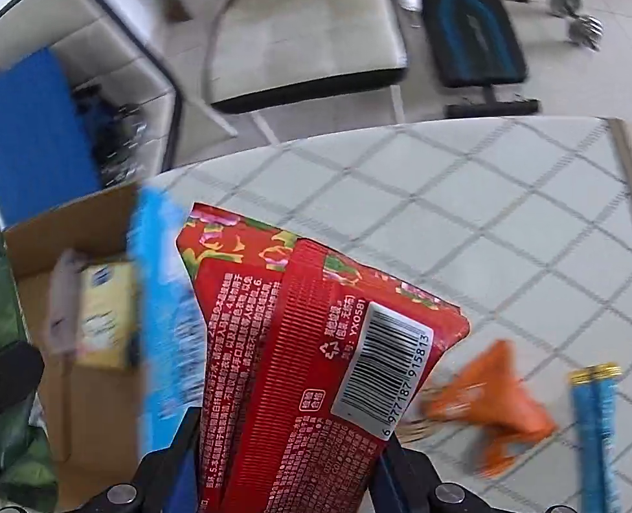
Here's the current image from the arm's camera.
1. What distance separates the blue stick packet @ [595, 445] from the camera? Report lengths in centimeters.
22.7 centimeters.
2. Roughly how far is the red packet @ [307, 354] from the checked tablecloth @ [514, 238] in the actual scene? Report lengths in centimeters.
Straight line: 26.7 centimeters.
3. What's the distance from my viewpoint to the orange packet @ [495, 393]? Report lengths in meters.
0.236 meters, roughly.
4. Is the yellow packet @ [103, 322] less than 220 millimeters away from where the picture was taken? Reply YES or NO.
NO
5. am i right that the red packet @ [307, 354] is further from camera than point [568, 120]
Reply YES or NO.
NO
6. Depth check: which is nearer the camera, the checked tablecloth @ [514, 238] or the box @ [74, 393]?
The checked tablecloth is closer.
